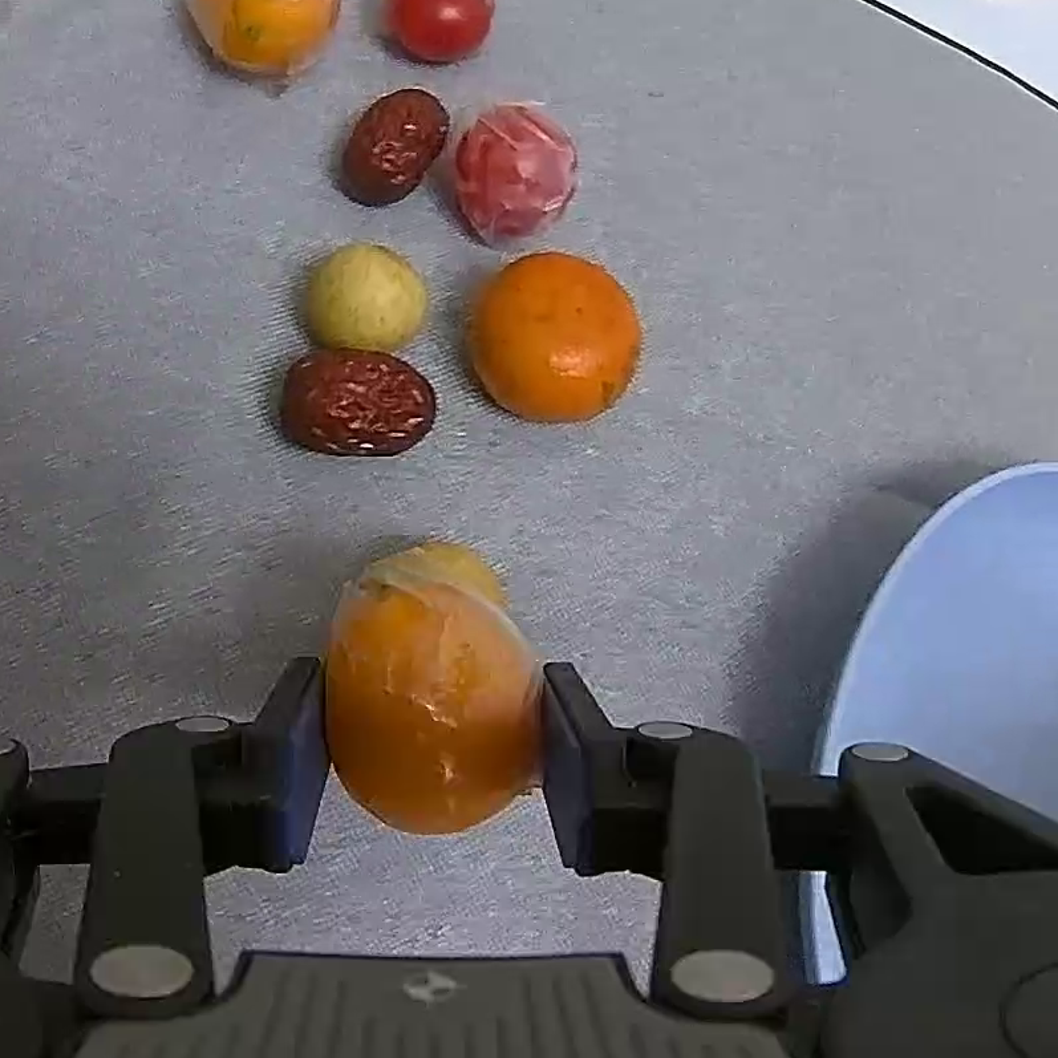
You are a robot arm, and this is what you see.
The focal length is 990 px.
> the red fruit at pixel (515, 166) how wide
3.1 cm
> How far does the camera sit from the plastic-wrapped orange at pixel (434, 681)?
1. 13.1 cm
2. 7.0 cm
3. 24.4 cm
1. 13.1 cm
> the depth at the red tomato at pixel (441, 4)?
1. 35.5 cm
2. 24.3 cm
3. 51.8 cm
2. 24.3 cm
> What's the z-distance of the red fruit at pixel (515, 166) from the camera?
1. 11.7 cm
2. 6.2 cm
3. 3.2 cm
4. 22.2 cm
4. 22.2 cm
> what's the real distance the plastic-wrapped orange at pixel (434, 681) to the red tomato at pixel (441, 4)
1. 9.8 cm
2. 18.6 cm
2. 18.6 cm
